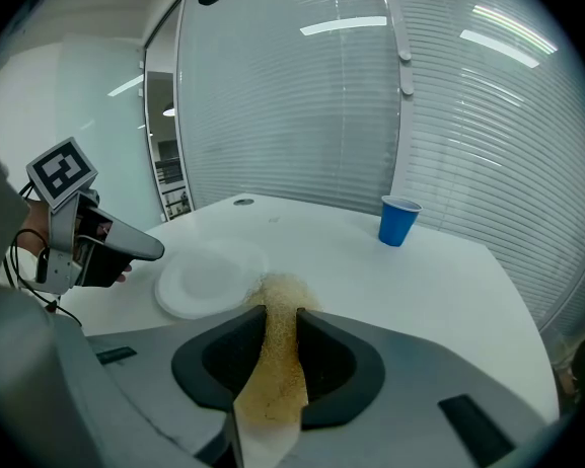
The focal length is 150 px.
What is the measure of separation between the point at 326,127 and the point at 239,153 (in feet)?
1.19

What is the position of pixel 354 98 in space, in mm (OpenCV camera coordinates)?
(170, -358, 313)

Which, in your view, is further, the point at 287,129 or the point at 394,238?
the point at 287,129

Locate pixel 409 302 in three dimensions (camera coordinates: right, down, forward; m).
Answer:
(0.140, 0.082, 0.152)

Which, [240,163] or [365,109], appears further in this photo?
[240,163]

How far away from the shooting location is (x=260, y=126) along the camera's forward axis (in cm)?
47.1

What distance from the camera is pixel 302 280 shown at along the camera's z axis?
192 millimetres

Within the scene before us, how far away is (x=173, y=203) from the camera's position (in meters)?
1.99

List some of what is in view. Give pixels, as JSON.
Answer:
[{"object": "yellow sponge", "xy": [281, 290]}]

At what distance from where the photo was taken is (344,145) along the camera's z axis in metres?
0.39

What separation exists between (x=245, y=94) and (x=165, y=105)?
143.70 inches

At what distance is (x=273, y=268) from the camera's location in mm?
209

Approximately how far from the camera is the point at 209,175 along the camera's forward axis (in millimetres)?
704

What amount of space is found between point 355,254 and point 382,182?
0.888ft

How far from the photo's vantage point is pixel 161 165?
4.955 ft

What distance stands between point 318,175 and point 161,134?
149.29 inches

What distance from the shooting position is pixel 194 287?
0.17 meters

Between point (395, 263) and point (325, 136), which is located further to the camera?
point (325, 136)
